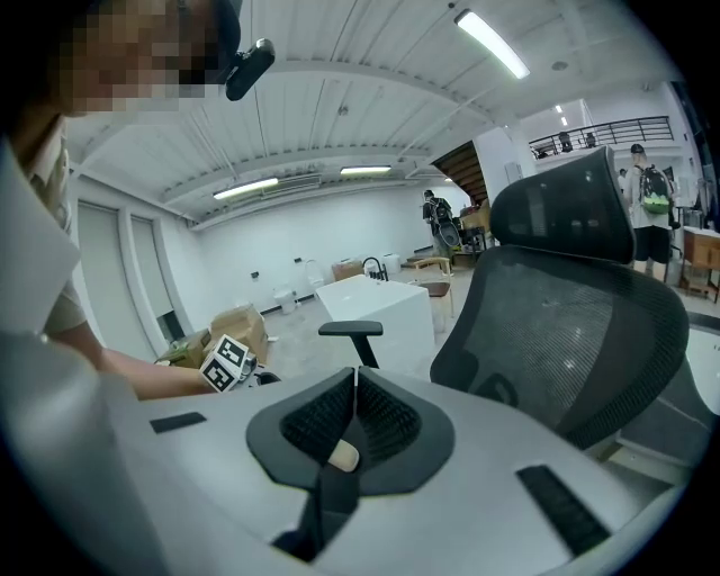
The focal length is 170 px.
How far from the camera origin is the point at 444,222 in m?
2.831

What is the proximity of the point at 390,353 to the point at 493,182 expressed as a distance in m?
3.990

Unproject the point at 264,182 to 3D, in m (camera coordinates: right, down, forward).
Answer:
(-1.730, -1.865, 2.584)

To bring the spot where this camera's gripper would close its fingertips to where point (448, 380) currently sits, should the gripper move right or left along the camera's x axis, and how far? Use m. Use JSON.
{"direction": "right", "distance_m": 0.270}

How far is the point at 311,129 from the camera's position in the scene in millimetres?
2001

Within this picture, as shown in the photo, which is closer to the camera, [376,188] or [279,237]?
[279,237]

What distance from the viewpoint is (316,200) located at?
4.208 m

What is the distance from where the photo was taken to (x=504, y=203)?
314mm

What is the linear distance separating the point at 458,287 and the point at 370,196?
11.992 feet

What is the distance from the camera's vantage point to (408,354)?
1337 millimetres

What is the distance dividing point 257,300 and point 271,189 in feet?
8.929

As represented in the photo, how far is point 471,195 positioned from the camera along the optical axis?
4280 mm

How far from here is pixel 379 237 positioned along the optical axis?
500.5cm

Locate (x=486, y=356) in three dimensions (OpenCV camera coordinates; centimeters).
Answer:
(29.7, 16.7, 33.1)

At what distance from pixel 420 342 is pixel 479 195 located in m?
5.229

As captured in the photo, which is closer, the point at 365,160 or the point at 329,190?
the point at 365,160

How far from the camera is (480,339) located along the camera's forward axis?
0.371 metres

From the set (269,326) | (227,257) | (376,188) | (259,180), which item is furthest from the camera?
(376,188)

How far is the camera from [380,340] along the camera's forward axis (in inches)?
47.54

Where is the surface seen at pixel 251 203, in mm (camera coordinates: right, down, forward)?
(-2529, -1917, 3344)

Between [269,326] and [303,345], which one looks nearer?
[303,345]

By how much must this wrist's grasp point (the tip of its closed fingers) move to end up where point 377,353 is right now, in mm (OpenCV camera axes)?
(133, 454, 1101)

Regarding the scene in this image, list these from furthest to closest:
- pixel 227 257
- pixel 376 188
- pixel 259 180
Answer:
pixel 376 188, pixel 227 257, pixel 259 180

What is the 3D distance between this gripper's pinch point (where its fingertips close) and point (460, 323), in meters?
0.508

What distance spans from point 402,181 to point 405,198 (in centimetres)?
65.2

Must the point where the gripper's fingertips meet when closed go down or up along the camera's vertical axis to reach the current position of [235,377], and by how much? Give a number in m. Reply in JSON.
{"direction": "down", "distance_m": 0.110}

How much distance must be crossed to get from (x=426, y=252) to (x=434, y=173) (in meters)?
2.616
